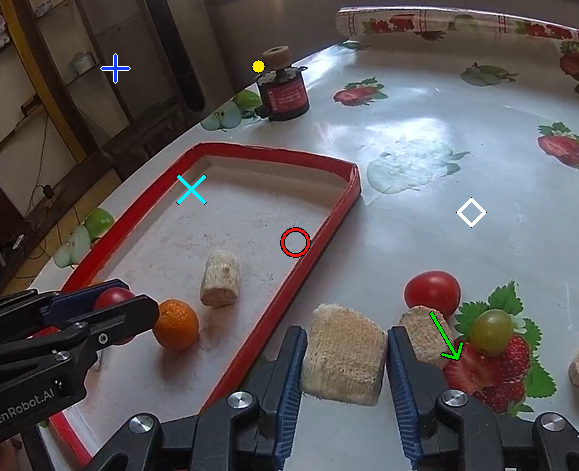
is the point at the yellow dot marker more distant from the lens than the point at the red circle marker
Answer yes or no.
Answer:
yes
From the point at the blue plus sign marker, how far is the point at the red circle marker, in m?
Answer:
The vector from the point at the blue plus sign marker to the point at the red circle marker has a length of 2.012 m.
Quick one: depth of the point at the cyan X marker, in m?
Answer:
The point at the cyan X marker sits 0.359 m from the camera.
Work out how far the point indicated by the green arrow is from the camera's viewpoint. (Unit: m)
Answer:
The z-distance from the camera to the point indicated by the green arrow is 0.168 m.
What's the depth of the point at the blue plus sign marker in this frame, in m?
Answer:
The scene depth at the point at the blue plus sign marker is 1.637 m.
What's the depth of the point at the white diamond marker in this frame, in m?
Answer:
From the viewpoint of this photo, the point at the white diamond marker is 0.234 m away.
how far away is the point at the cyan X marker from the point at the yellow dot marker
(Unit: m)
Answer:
The point at the yellow dot marker and the point at the cyan X marker sit about 1.838 m from each other.
